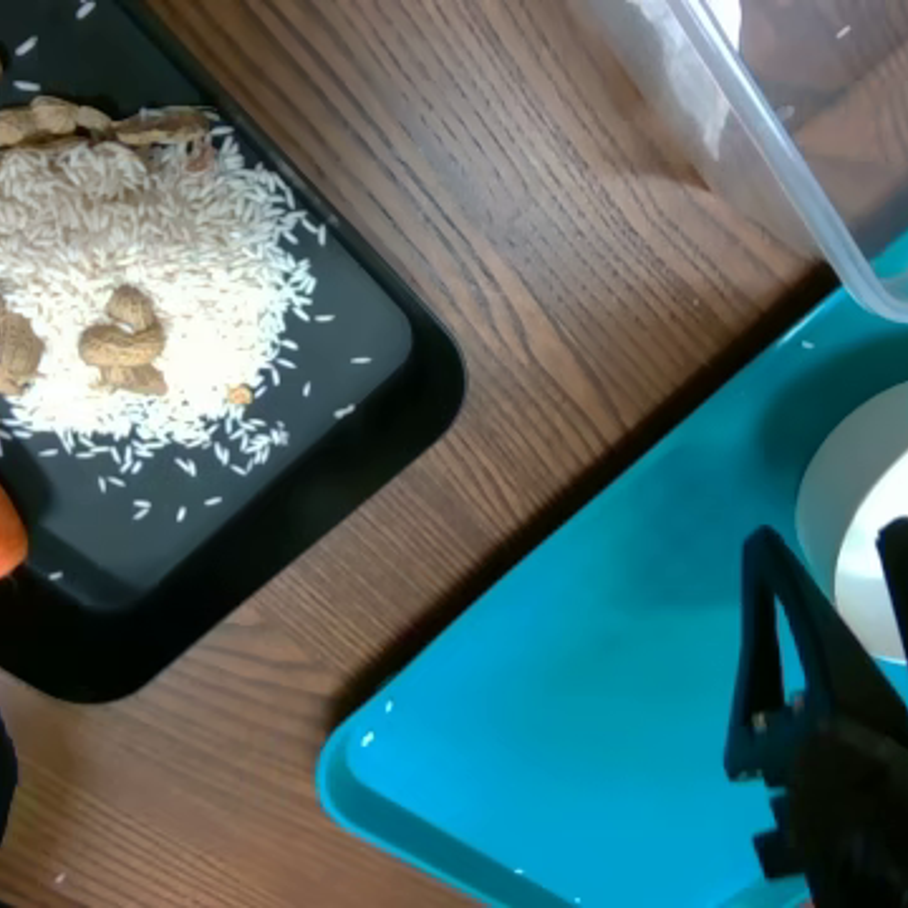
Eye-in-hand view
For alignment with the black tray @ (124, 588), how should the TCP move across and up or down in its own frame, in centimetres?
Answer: left 10.8cm; down 11.3cm
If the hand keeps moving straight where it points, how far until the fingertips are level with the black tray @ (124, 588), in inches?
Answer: 7.5in
